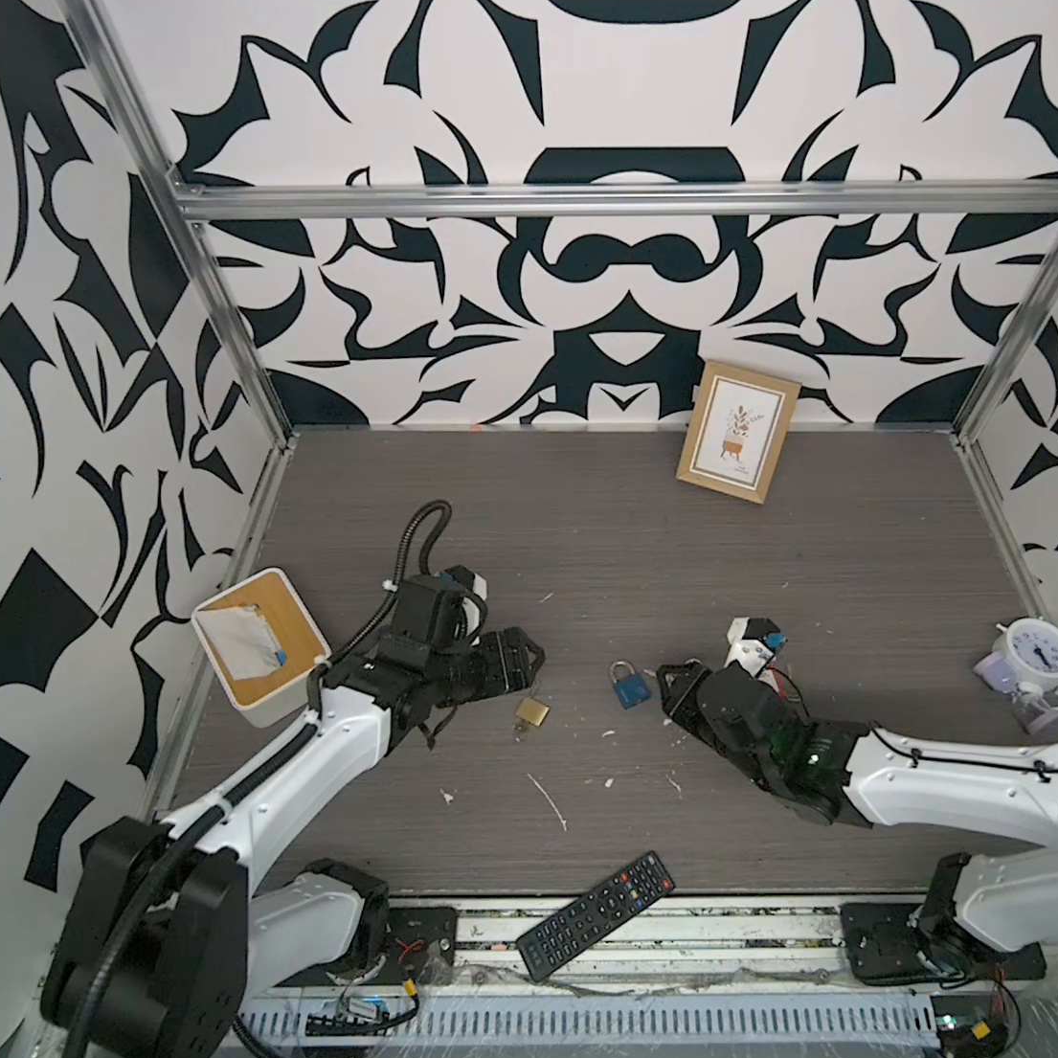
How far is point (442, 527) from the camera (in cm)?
74.8
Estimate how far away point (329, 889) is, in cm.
62.4
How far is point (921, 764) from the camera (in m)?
0.560
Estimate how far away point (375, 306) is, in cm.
110.5
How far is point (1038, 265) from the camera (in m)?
1.057
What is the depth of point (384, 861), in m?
0.810
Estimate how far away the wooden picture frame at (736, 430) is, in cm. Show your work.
Real span ≈ 18.7 cm
Edge pixels: (717, 488), (754, 372)
Apparent span = √((754 - 717)² + (488 - 372)²) = 122 px
Focal length ≈ 730 px
Depth = focal length × real span / apparent span = 730 × 18.7 / 122 = 111.9 cm
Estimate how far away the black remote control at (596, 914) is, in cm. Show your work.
Real span ≈ 17.6 cm
Edge pixels: (525, 961), (668, 866)
Apparent span = √((668 - 525)² + (961 - 866)²) = 172 px
Depth = focal length × real span / apparent span = 730 × 17.6 / 172 = 74.7 cm
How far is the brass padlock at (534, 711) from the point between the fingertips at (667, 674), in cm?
18.4
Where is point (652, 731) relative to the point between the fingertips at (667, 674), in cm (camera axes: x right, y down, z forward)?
-1.4, 8.1, 4.6
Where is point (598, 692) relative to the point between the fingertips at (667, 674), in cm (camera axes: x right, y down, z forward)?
-8.1, 4.0, 7.1
